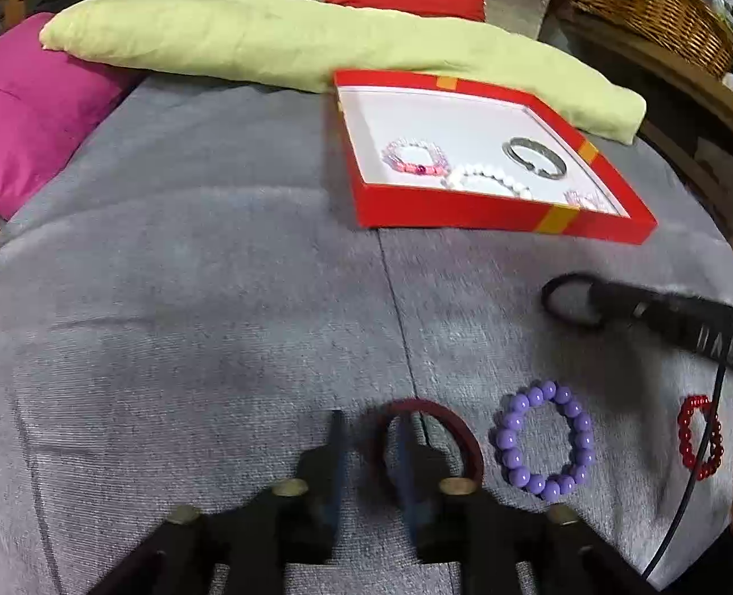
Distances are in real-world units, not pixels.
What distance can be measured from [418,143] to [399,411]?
23.1cm

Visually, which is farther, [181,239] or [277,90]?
[277,90]

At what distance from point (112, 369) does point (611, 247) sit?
352 millimetres

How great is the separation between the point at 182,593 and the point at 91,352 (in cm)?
15.2

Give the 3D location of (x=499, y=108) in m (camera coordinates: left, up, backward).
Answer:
(-0.168, 0.247, -0.379)

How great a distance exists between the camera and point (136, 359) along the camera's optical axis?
142 mm

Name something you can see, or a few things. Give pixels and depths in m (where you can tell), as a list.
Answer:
- green cushion (311, 43): 0.314 m
- dark red bangle (462, 433)
- red box (488, 213): 0.209 m
- red bead bracelet (700, 436)
- pink cushion (4, 111)
- wicker basket (653, 3)

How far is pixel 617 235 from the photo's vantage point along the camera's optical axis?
0.23m

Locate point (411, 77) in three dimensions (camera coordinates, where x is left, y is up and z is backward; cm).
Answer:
(-5.3, 27.0, -36.2)

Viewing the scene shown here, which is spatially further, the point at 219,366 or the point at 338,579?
the point at 219,366

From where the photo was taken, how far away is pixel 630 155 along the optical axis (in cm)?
43.2

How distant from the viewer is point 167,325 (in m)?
0.16

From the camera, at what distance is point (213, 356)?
0.15m

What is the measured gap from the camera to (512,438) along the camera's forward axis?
5.29 inches

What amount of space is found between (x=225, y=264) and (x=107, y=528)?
5.96 inches

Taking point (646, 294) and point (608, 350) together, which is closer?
point (646, 294)

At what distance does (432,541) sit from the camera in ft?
0.21

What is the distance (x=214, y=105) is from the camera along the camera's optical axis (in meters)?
0.32
